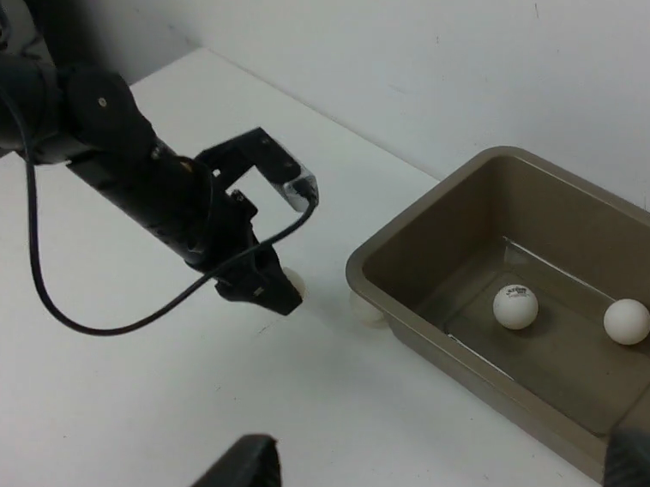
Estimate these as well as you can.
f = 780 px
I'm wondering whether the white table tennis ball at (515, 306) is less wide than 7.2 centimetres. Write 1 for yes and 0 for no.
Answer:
1
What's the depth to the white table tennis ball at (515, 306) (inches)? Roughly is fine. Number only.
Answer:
27
